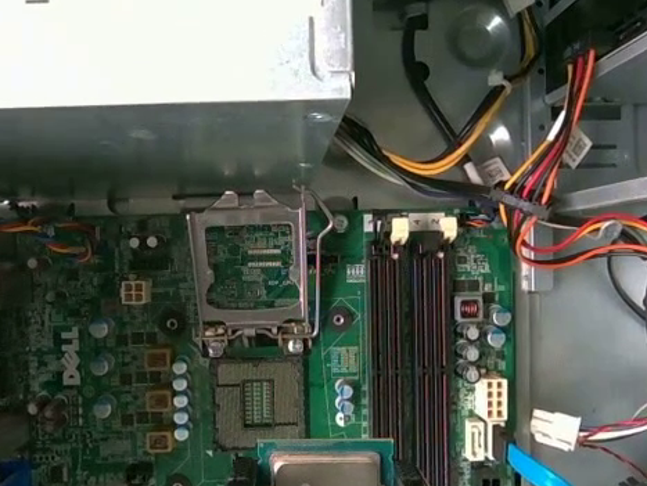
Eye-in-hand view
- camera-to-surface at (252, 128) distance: 12.8 cm
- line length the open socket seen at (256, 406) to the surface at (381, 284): 7.8 cm
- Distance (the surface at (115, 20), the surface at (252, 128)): 3.7 cm
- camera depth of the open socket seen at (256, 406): 24.0 cm
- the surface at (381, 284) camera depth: 24.6 cm
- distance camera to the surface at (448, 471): 24.3 cm
